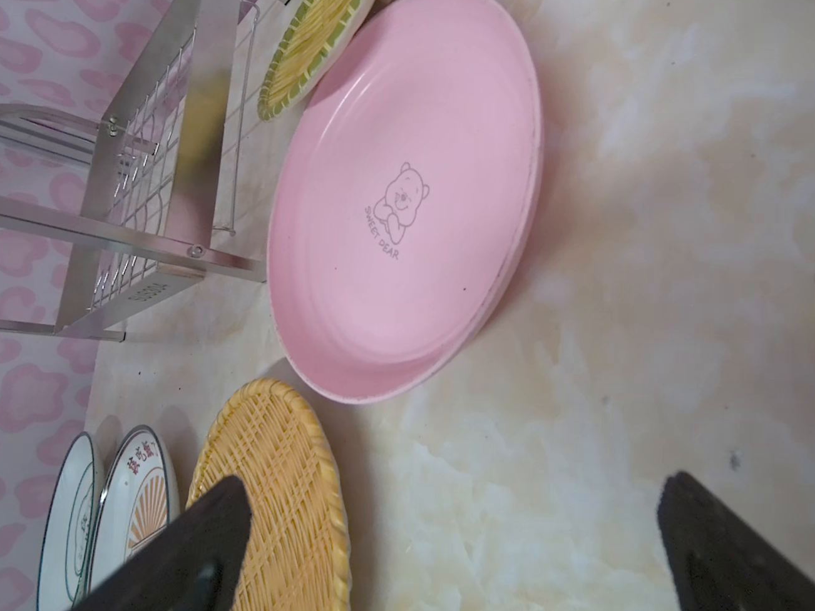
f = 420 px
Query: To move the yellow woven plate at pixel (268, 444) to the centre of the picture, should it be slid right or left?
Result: right
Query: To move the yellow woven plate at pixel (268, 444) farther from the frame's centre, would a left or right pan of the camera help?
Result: right
